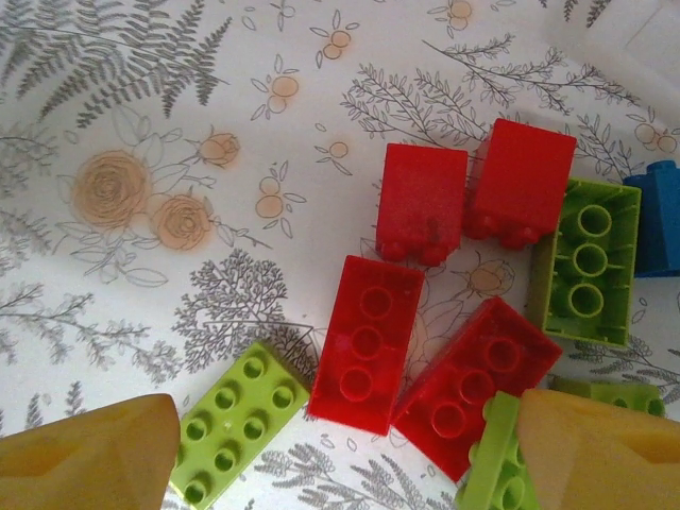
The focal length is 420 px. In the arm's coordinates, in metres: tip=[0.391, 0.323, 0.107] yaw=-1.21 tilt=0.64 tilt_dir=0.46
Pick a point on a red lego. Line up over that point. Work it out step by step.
Red lego: pixel (357, 379)
Spot straight below the gripper: (359, 382)
Offset right in the picture ~ -0.001 m
Offset up in the picture ~ 0.001 m
Picture right, in the arm's axes = (cos(yaw), sin(yaw)) = (cos(-1.21), sin(-1.21)) = (0.353, -0.936)
Picture up, in the arm's axes = (-sin(yaw), cos(yaw)) = (0.936, 0.353)
Move = offset right * picture right + offset up * picture up = -0.001 * (0.353, -0.936) + 0.001 * (0.936, 0.353) = (0.001, 0.001) m
Target = tip + move = (0.391, 0.323) + (0.001, 0.001) = (0.392, 0.324) m
Length of the move = sqrt(0.001**2 + 0.001**2) = 0.001 m
Lined up before moving (within 0.02 m)? 0.001 < 0.02, so yes
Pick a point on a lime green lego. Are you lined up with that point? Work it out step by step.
Lime green lego: pixel (258, 395)
Spot straight below the gripper: (359, 382)
Offset right in the picture ~ -0.040 m
Offset up in the picture ~ -0.004 m
Picture right, in the arm's axes = (cos(yaw), sin(yaw)) = (cos(-1.21), sin(-1.21)) = (0.353, -0.936)
Picture up, in the arm's axes = (-sin(yaw), cos(yaw)) = (0.936, 0.353)
Move = offset right * picture right + offset up * picture up = -0.040 * (0.353, -0.936) + (-0.004) * (0.936, 0.353) = (-0.018, 0.036) m
Target = tip + move = (0.391, 0.323) + (-0.018, 0.036) = (0.373, 0.359) m
Length of the move = sqrt((-0.018)**2 + 0.036**2) = 0.040 m
Lined up (within 0.02 m)? 0.040 >= 0.02, so no
